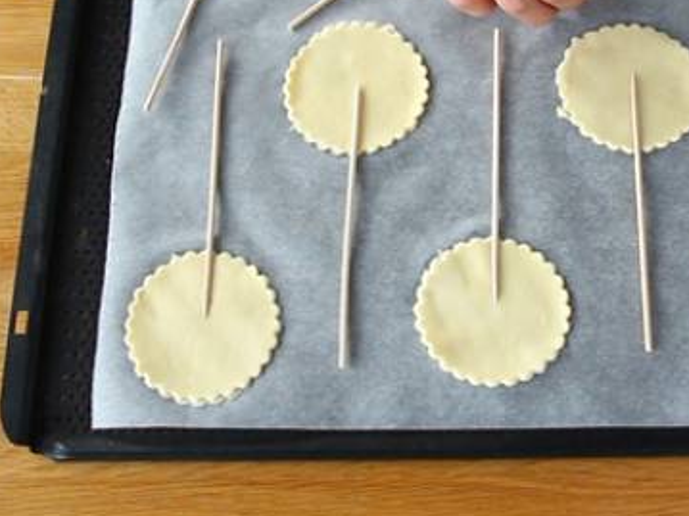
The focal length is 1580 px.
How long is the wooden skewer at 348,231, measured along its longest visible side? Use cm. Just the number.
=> 13.7
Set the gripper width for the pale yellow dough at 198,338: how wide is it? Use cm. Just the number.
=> 7.6
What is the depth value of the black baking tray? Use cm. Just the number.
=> 80.0
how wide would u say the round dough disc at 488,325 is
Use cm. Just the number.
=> 7.3
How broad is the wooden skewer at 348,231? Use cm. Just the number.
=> 0.4
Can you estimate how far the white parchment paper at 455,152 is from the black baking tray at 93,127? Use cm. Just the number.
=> 18.4
